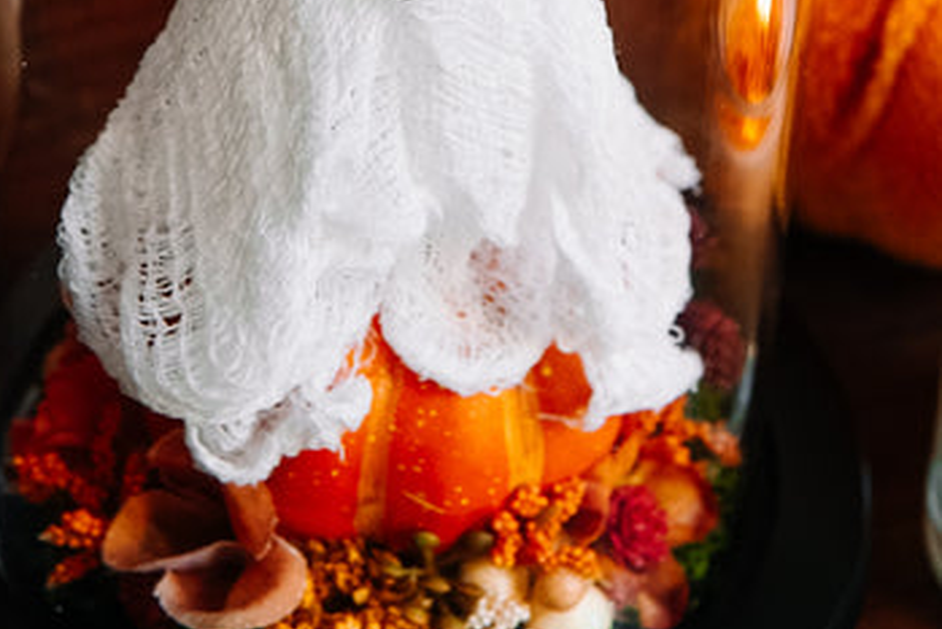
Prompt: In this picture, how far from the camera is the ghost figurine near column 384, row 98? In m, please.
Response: Depth: 0.377 m.

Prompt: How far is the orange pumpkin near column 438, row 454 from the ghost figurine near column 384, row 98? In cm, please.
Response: ~4.6 cm

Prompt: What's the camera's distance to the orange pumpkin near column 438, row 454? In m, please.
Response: 0.389 m, roughly.

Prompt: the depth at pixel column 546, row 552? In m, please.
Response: 0.399 m or so.

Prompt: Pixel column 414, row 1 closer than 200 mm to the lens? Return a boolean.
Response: False

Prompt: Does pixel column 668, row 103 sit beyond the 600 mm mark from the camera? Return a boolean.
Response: False

